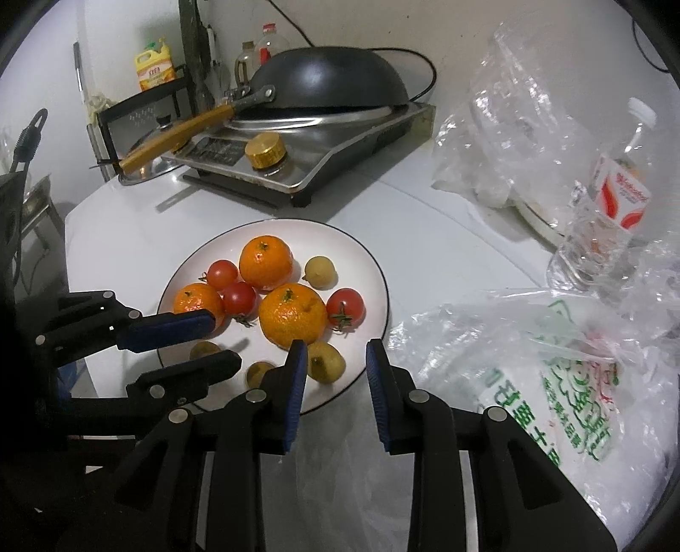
Q: How far apart are the spot at (438, 368) and the white plate near (374, 263) in real space, point to point? Use inches.
A: It's about 3.7 inches.
Q: 6 inches: is the gas stove near (306, 166) farther than that from the camera? (Y/N)
A: Y
Q: How far apart are the gas stove near (306, 166) and the spot at (452, 83) in real space, point to point? Use inches.
A: Best guess: 17.0 inches.
